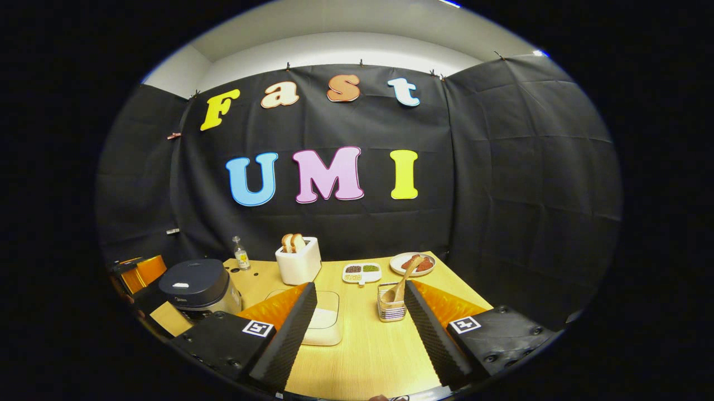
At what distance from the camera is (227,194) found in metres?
0.820

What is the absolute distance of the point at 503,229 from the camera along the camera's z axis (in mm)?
718

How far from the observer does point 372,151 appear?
91.8 cm

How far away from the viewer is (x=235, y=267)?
72.5 cm

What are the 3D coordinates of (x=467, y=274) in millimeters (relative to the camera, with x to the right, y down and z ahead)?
(705, 500, 904)

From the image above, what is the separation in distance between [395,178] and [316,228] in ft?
1.715

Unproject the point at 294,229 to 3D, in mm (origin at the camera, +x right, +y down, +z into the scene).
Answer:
(-330, 144, 898)

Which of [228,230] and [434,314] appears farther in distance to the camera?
[228,230]

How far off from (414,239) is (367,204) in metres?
0.381

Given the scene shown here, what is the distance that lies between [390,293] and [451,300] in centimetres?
39.4

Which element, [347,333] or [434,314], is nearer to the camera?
[434,314]

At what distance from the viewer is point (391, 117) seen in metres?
0.916

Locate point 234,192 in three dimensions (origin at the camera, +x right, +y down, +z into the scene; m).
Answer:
(-0.676, -0.079, 0.823)

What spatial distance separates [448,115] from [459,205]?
72.1cm

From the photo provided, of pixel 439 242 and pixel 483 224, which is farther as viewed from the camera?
pixel 439 242

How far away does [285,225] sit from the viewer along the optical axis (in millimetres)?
890

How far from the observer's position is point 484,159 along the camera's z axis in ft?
2.715

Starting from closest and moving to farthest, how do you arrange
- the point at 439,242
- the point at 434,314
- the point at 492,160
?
the point at 434,314 < the point at 492,160 < the point at 439,242

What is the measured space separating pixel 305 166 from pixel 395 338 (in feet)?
2.885

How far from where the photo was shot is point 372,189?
3.081 ft

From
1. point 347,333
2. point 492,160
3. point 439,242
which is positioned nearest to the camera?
point 347,333

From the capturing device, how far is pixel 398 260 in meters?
0.772

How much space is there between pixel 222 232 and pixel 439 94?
1780 mm
